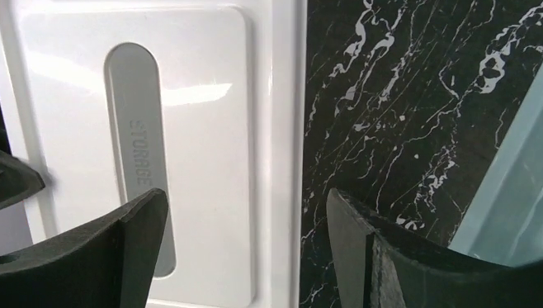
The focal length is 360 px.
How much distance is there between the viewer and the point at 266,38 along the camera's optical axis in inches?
7.62

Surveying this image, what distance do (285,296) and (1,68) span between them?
0.24 metres

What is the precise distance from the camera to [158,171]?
23.5 cm

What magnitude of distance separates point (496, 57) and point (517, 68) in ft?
0.08

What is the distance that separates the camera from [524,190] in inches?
11.13

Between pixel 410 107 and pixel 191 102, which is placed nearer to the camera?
pixel 191 102

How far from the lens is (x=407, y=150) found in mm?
408

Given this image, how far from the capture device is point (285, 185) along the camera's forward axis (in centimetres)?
21.3

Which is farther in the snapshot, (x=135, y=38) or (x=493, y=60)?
(x=493, y=60)

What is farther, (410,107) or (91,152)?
(410,107)

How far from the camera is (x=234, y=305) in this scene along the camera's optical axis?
0.25m

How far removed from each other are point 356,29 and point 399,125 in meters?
0.15

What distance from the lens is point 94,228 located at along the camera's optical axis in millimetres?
99

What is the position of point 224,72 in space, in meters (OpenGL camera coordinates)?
(-0.027, 0.047, -0.204)

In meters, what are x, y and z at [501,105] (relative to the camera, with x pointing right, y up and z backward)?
(0.225, 0.048, -0.352)

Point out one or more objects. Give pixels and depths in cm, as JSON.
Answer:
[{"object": "lid", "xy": [186, 116], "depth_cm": 21.8}]

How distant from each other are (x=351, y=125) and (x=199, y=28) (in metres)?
0.30

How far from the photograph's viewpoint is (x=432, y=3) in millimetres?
414
